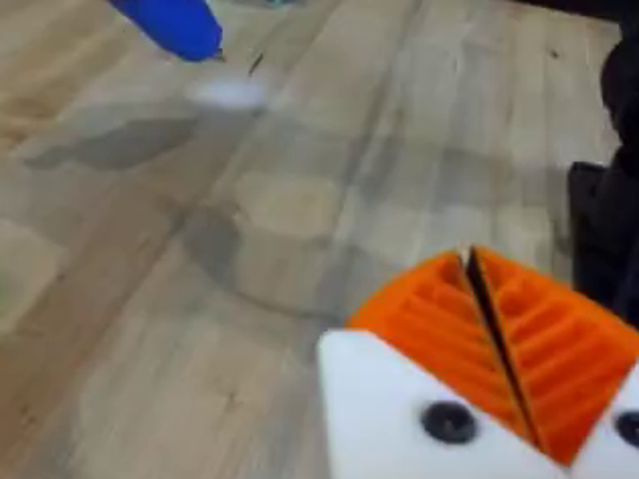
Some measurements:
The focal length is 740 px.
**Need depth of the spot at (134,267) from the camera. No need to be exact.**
I'd estimate 42 cm.

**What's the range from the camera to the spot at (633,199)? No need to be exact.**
I'd estimate 45 cm.

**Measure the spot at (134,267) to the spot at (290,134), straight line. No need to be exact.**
It's about 20 cm.

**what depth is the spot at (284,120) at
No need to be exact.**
The depth is 59 cm.

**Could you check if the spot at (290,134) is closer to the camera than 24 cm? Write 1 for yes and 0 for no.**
0

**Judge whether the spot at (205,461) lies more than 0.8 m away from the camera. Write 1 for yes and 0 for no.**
0

